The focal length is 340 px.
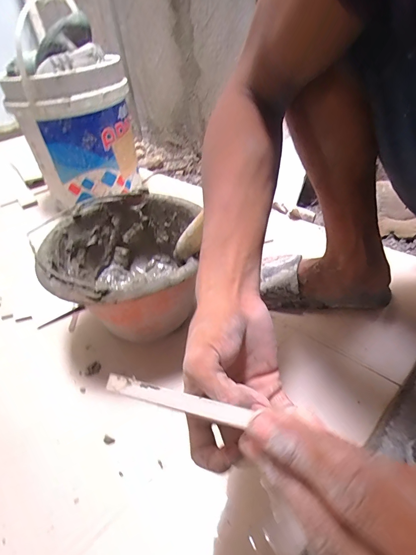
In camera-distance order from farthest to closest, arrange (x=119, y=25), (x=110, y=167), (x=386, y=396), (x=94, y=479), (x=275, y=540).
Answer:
1. (x=119, y=25)
2. (x=110, y=167)
3. (x=386, y=396)
4. (x=94, y=479)
5. (x=275, y=540)

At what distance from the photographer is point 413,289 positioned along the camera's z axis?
62.2 cm

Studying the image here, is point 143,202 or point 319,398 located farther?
point 143,202

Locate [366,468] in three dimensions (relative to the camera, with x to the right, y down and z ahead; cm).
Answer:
(5.1, 6.1, 11.0)

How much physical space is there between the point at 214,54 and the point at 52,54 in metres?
0.472

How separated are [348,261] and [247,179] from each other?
0.865 ft

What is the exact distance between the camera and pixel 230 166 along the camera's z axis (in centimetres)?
33.3

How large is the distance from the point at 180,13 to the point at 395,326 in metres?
1.008

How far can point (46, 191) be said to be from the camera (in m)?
1.081

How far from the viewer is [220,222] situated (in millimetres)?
320

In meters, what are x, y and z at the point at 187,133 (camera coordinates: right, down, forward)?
(-0.072, -0.517, 1.225)

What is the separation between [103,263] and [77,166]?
1.243ft

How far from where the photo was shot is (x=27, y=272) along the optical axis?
74.0 cm

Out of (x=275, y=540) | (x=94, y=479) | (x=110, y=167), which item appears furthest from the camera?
(x=110, y=167)

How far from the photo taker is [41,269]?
0.455 m

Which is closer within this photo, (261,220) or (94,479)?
(261,220)

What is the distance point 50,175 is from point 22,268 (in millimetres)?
305

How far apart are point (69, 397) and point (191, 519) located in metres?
0.241

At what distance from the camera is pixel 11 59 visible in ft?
2.814

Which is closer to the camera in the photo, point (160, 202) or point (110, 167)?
point (160, 202)

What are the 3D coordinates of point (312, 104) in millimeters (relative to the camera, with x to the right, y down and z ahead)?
(114, -190, 375)

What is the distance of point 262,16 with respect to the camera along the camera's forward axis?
1.020 feet

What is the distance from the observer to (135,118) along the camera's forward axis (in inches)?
52.83
